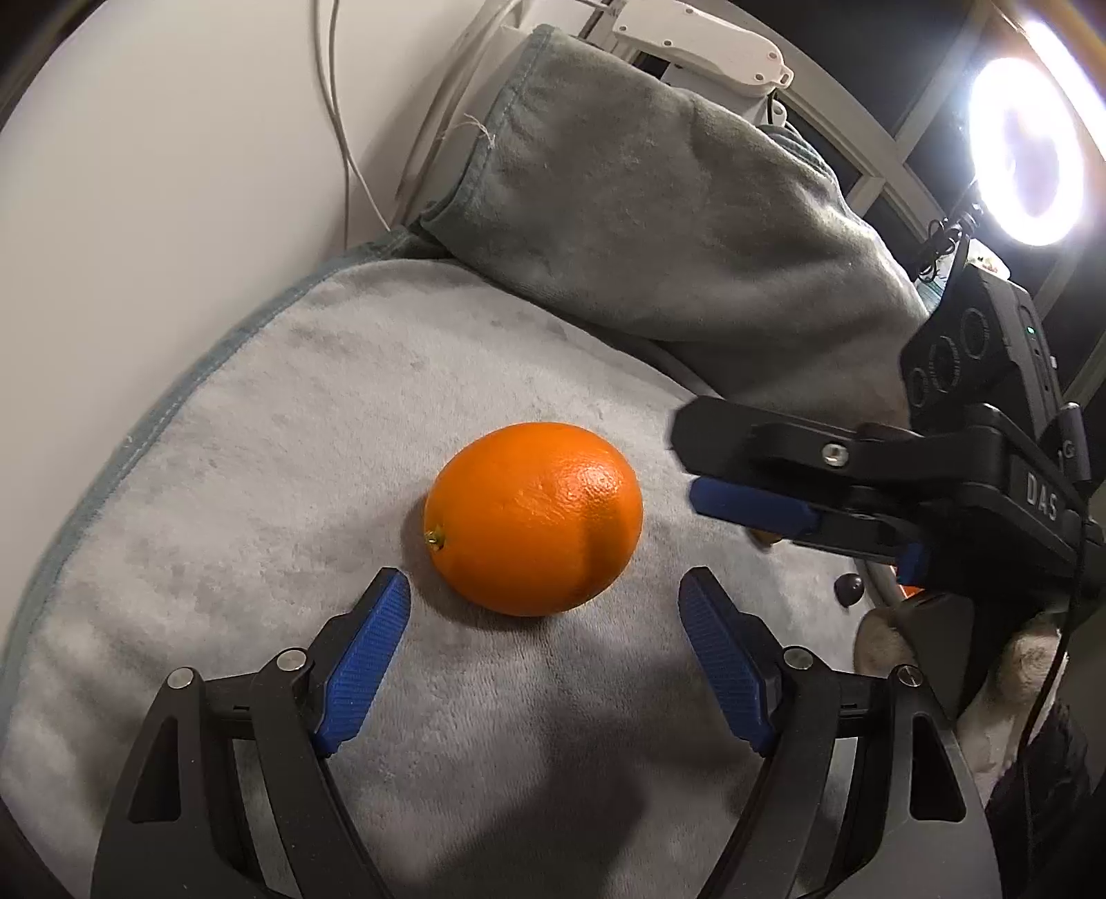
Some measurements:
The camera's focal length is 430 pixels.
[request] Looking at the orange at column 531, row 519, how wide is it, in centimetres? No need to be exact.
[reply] 7 cm
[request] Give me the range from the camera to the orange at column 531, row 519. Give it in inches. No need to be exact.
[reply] 4 in
